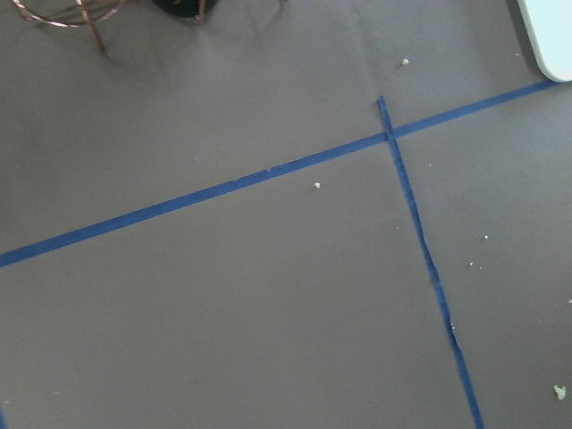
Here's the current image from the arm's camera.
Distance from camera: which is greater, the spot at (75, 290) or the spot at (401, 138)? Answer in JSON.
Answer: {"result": "spot at (401, 138)"}
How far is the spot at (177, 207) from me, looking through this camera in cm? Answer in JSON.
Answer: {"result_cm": 36.5}
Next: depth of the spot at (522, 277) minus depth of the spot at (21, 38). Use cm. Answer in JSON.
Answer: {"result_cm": 13.0}
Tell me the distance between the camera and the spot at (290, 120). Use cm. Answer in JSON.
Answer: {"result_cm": 39.6}
